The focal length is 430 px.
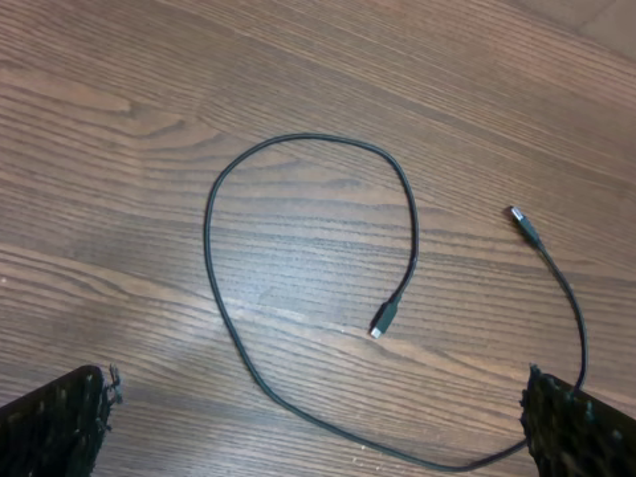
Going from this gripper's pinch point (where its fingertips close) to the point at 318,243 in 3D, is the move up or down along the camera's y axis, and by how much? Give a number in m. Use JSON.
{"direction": "up", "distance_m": 0.030}

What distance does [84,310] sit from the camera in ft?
0.94

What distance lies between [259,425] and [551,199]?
1.127 ft

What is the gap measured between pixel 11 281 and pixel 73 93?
13.8 centimetres

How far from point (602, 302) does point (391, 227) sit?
23.5cm

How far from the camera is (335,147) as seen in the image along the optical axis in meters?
0.36

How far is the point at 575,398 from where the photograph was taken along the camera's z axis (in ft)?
0.26

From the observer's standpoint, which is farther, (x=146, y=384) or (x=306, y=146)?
(x=306, y=146)

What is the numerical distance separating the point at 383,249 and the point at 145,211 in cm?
18.7

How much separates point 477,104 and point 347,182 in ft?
0.54

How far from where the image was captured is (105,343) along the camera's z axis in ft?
0.94

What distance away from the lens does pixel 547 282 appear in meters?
0.40

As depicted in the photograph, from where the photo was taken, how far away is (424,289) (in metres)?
0.36

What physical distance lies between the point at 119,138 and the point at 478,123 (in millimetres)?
318

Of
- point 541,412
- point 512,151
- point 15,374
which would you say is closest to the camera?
point 541,412

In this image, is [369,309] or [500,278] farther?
[500,278]

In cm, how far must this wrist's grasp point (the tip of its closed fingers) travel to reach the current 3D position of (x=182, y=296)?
23.2

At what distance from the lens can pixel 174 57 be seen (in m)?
0.34

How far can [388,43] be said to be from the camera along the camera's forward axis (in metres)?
0.40

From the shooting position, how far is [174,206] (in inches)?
12.42

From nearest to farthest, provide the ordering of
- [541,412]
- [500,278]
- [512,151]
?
[541,412]
[500,278]
[512,151]

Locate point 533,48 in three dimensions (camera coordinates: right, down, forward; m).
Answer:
(0.229, -0.202, 0.453)

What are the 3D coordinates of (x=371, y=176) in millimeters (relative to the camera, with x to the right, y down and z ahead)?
(46, -53, 368)

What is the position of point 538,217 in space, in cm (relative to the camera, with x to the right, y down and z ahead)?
(21.3, -2.0, 41.3)

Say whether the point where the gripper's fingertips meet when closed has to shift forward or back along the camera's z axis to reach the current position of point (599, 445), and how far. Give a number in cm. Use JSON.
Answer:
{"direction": "back", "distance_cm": 2.5}

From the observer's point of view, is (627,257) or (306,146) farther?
(627,257)

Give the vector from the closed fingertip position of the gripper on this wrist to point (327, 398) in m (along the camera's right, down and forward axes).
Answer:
(0.008, 0.086, 0.228)
